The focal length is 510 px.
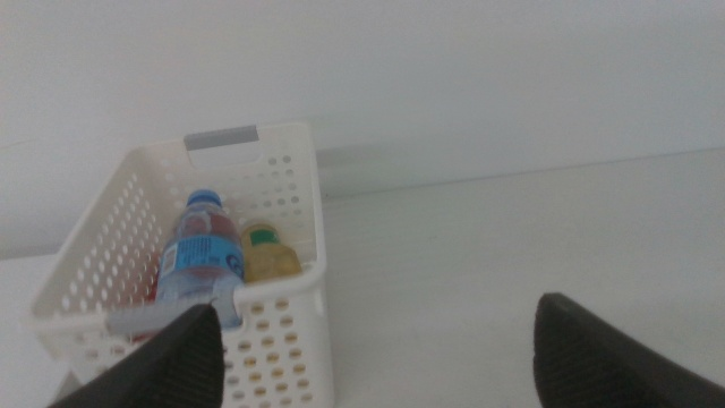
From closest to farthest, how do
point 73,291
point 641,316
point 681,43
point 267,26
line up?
point 73,291 < point 641,316 < point 267,26 < point 681,43

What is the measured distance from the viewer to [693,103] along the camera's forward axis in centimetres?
62.9

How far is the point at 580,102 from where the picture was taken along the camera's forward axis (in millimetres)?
621

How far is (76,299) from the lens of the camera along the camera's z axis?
35.9 cm

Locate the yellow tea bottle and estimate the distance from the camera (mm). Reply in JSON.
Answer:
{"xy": [270, 255], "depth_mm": 473}

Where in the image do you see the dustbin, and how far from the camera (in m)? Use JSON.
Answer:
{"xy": [283, 180], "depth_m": 0.532}

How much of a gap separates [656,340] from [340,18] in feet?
1.390

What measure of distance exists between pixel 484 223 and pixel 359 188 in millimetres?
176

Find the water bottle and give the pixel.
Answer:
(203, 255)

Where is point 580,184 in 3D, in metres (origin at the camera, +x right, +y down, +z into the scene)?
(0.256, -0.027, 0.619)

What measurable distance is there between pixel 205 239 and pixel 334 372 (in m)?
0.150

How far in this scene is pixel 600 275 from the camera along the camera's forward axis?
48.1cm

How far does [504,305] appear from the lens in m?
0.464

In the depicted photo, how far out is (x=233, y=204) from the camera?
1.770 ft

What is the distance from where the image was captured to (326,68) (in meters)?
0.575

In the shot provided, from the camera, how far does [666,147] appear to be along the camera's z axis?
2.175 ft

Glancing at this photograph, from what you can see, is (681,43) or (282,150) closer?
(282,150)

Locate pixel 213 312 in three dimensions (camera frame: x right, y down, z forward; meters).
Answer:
(-0.034, 0.023, 0.111)

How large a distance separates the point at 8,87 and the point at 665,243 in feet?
2.301

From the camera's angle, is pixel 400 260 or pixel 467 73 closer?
pixel 400 260
